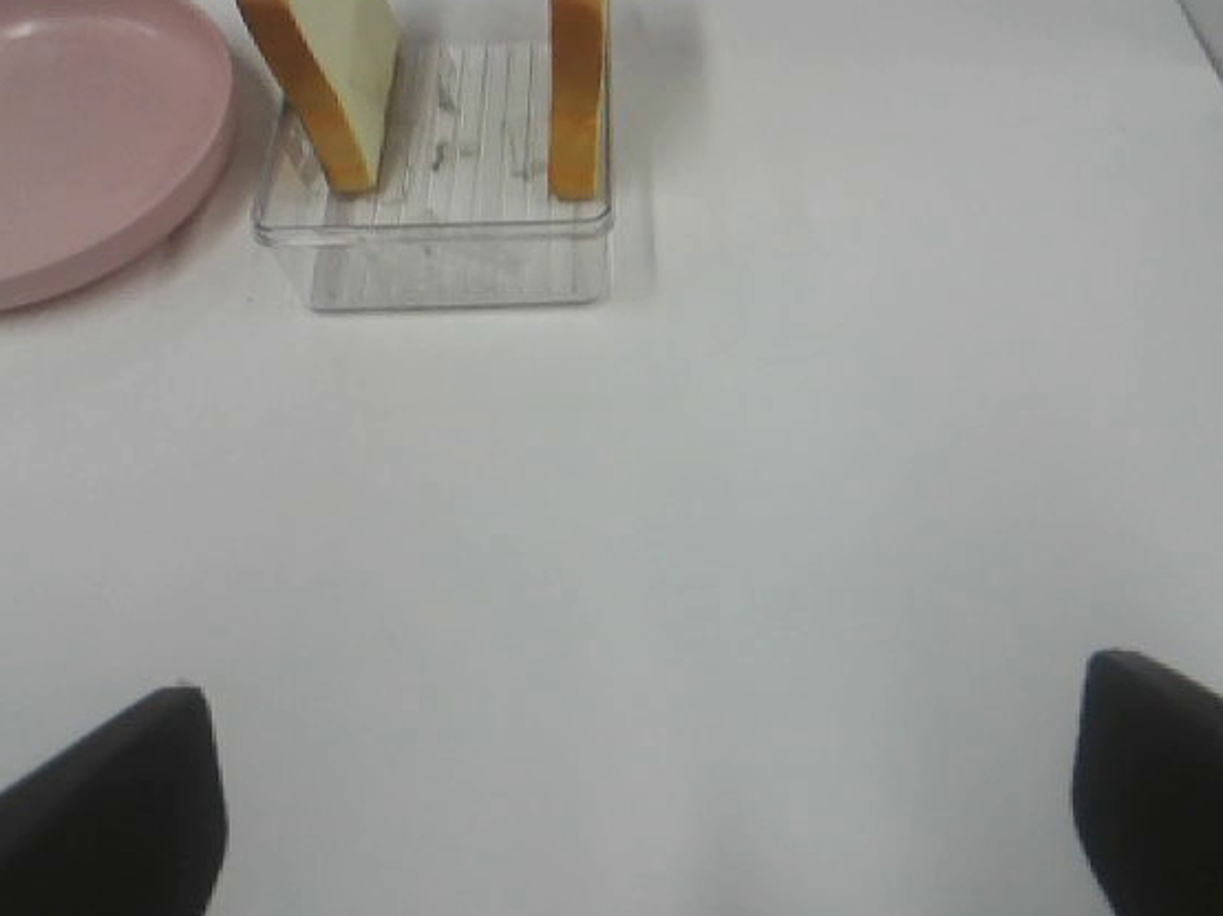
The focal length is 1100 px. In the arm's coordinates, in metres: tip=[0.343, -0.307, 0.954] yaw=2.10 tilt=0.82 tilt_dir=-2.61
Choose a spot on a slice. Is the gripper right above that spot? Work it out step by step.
Slice: pixel (325, 34)
Where the gripper would land: (617, 903)
Offset right in the image ≈ -0.112 m
Offset up in the image ≈ 0.309 m
Image right, in the arm's axes = (cos(yaw), sin(yaw)) = (cos(2.10), sin(2.10)) = (-0.505, 0.863)
Image up, in the arm's axes = (-sin(yaw), cos(yaw)) = (-0.863, -0.505)
Move = offset right * image right + offset up * image up = -0.112 * (-0.505, 0.863) + 0.309 * (-0.863, -0.505) = (-0.210, -0.253) m
Target = tip + move = (0.343, -0.307) + (-0.210, -0.253) = (0.133, -0.560) m
Length of the move = sqrt((-0.210)^2 + (-0.253)^2) = 0.329 m
Lined up (within 0.02 m)? 0.329 >= 0.02, so no
